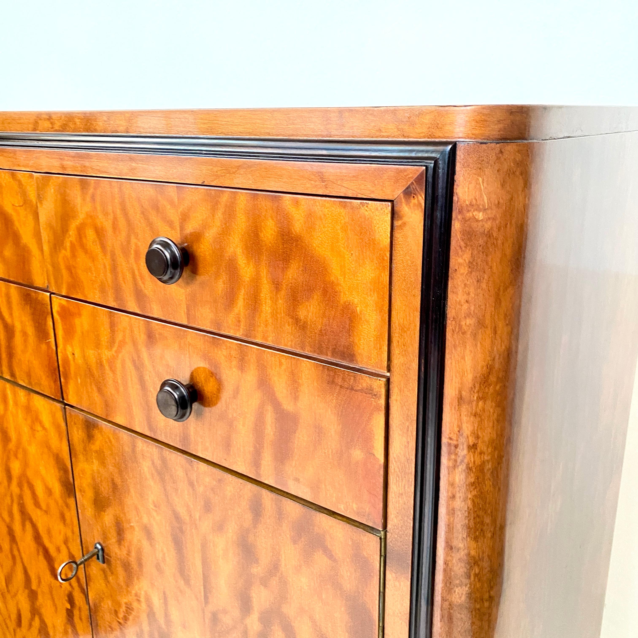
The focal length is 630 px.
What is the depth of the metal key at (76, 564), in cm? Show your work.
Edges: (57, 579), (104, 550)
Physical span: about 6.3 cm
Apparent span = sqrt((104 - 57)^2 + (579 - 550)^2) = 55 px
Distance from the camera = focal length * physical span / apparent span = 630 * 6.3 / 55 = 72.2 cm
